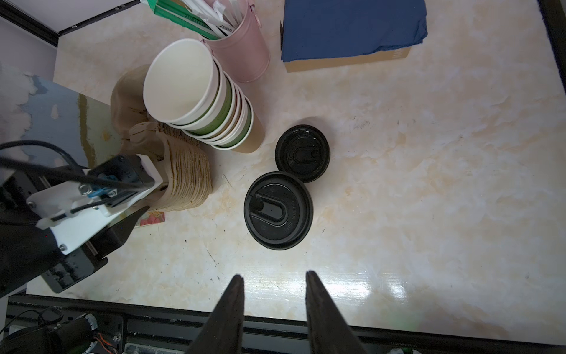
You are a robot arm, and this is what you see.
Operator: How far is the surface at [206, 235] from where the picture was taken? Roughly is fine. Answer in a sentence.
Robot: The range from the camera to the surface at [206, 235] is 39 cm.
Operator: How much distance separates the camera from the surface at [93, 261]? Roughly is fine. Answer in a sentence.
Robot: The surface at [93, 261] appears at a camera distance of 19 cm.
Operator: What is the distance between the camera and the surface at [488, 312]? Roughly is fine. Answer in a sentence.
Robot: From the viewpoint of this photo, the surface at [488, 312] is 26 cm away.
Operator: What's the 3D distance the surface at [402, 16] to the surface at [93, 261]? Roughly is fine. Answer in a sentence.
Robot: The Euclidean distance from the surface at [402, 16] to the surface at [93, 261] measures 46 cm.
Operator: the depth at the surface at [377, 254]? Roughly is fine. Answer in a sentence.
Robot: The camera depth at the surface at [377, 254] is 31 cm.
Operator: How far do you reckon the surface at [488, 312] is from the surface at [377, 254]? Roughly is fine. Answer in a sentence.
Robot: The Euclidean distance from the surface at [488, 312] to the surface at [377, 254] measures 14 cm.
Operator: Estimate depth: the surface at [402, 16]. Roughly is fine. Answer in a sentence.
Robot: Measured from the camera, the surface at [402, 16] is 28 cm away.
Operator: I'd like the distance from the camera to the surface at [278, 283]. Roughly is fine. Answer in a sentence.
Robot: Relative to the camera, the surface at [278, 283] sits at a depth of 34 cm.
